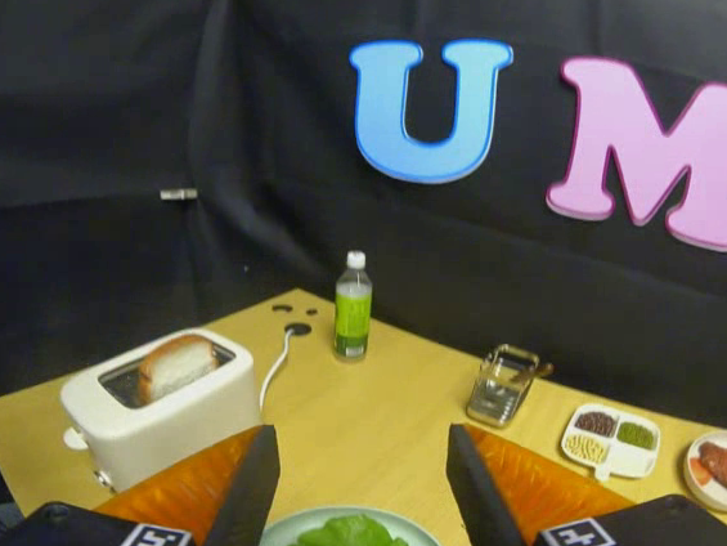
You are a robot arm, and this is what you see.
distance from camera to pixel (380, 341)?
809 millimeters
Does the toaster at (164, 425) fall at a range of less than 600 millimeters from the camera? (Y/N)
Y
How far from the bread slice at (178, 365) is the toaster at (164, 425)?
85 millimeters
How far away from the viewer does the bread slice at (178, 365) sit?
405 millimeters
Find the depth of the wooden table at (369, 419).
583 millimeters
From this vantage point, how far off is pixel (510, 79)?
606 millimeters
